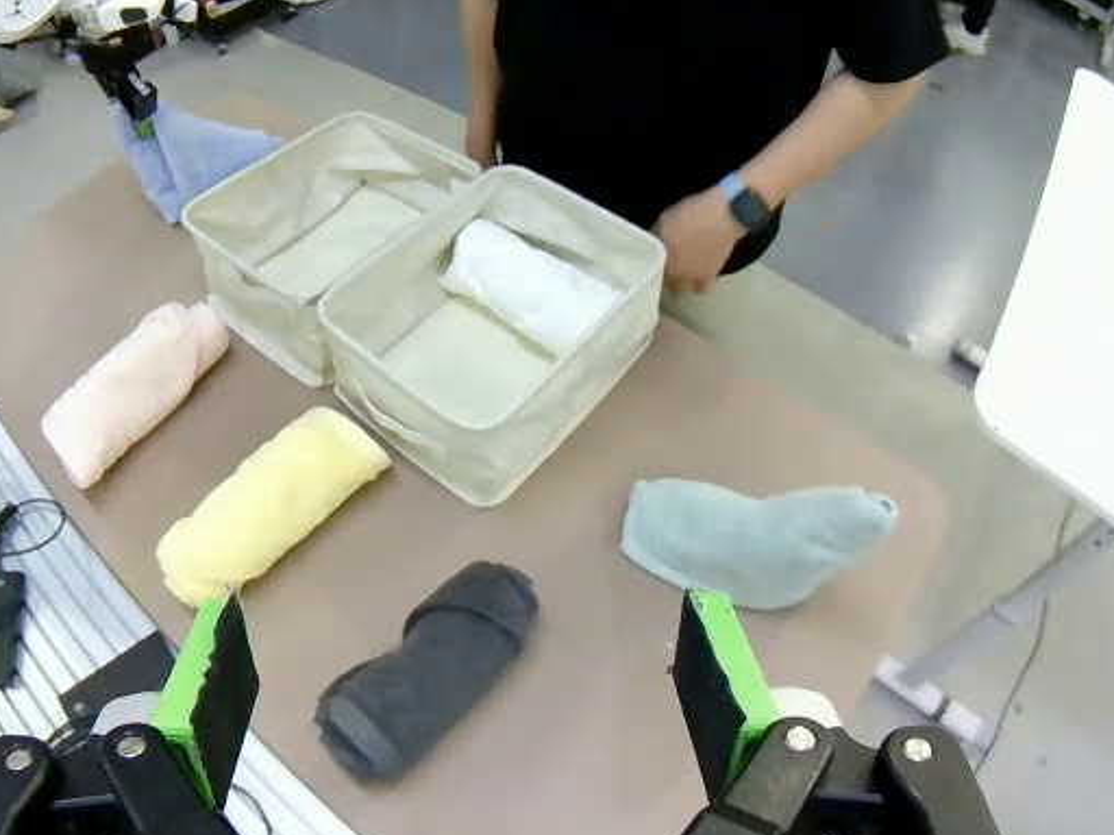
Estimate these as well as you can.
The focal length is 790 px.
Query: Would you be wrong to say the pink towel at (140, 381) is in neither the centre nor the left of the picture?
Result: yes
Query: For someone facing the lens head-on, which arm, right or left, would have to reach across their body to touch the yellow roll at (290, 485)?
Result: left
